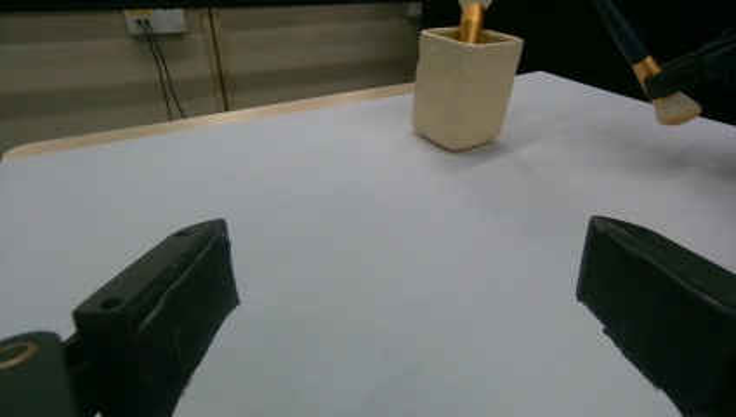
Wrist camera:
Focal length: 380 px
<question>What's the cup's width?</question>
<answer>9.7 centimetres</answer>
<question>distance camera the makeup brush at column 676, row 108</question>
<answer>35.6 centimetres</answer>
